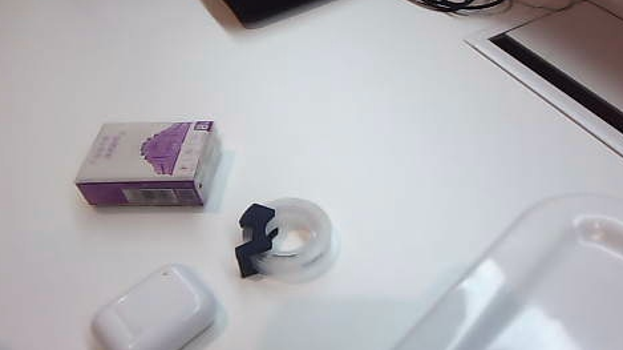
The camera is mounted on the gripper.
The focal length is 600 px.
[request] What distance is there between the case at (153, 318) and the tape roll at (290, 238)? (in centimetres)
[reply] Roughly 8.3 centimeters.
[request] Estimate the real-world distance between the purple box at (146, 164) and the table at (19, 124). (in centimetres)
[reply] Roughly 15.7 centimeters.
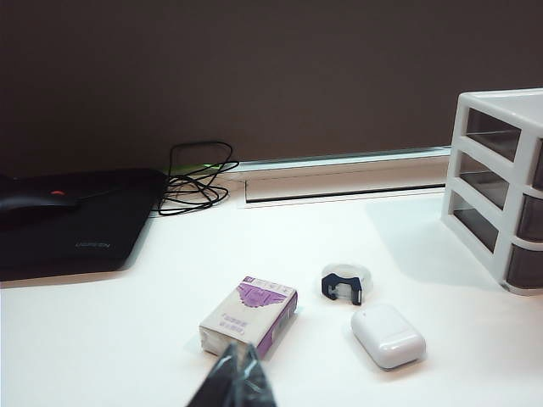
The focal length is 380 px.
[request] What distance is there between the earphone case at (388, 334) and the purple-and-white box at (249, 315)? (in centimetres)
[reply] Roughly 11.0 centimeters.
